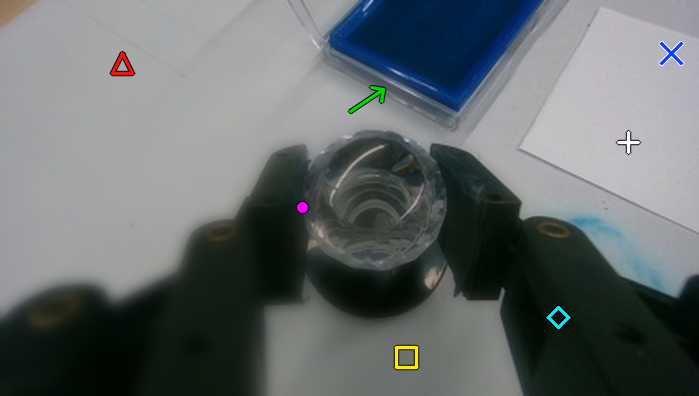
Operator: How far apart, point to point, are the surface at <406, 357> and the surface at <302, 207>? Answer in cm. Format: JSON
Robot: {"value_cm": 8.6}
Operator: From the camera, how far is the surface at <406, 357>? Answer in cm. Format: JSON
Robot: {"value_cm": 14.3}
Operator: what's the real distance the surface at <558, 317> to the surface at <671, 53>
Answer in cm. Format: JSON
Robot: {"value_cm": 20.5}
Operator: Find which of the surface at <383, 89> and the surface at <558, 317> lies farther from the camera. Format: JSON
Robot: {"value": "surface at <383, 89>"}
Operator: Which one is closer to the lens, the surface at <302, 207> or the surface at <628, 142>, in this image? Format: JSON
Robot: {"value": "surface at <302, 207>"}
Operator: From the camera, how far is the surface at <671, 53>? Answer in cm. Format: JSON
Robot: {"value_cm": 18.5}
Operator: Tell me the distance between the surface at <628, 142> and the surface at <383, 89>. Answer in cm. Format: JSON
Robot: {"value_cm": 12.1}
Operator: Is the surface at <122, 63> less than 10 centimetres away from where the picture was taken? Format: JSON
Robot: {"value": false}
